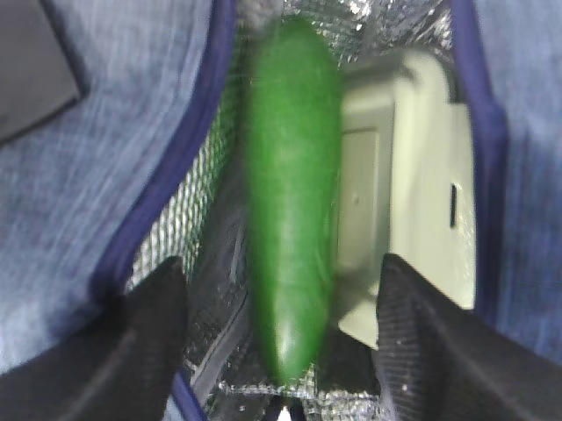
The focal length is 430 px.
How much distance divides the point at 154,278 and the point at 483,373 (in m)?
0.070

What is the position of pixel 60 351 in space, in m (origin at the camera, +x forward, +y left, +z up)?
(0.074, 0.038, -0.027)

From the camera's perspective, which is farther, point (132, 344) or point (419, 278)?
point (419, 278)

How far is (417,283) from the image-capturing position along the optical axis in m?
0.098

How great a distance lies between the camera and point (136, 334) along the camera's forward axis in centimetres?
8.2

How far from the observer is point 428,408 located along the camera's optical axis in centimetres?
8.4

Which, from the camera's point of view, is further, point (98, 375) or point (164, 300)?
point (164, 300)

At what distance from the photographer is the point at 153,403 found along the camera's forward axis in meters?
0.093

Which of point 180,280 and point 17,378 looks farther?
point 180,280

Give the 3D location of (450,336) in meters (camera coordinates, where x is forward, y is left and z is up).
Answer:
(0.078, -0.030, -0.026)

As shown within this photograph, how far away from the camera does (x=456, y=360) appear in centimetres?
7.2

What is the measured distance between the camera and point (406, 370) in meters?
0.096

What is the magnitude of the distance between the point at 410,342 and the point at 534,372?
0.029m

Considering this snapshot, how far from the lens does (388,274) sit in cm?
10.7

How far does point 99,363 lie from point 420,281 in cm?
6.8

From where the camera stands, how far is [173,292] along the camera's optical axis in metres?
0.104

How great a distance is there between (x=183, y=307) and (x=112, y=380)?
44 millimetres
